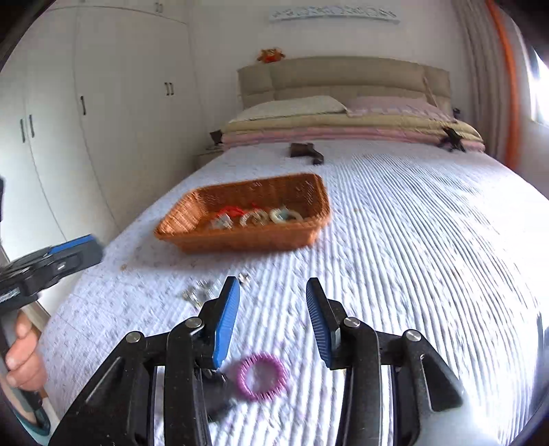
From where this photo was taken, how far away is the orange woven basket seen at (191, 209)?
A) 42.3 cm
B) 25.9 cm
A)
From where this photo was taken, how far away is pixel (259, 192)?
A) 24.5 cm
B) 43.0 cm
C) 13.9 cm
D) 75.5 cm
B)
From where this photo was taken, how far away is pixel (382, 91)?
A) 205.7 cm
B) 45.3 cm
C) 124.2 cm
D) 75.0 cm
C)
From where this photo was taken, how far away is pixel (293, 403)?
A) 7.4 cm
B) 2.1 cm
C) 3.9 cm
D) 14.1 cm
D)
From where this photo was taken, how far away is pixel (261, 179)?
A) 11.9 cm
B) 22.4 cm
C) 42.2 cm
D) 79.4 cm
C)
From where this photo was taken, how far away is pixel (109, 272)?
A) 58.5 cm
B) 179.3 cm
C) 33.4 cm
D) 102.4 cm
C)
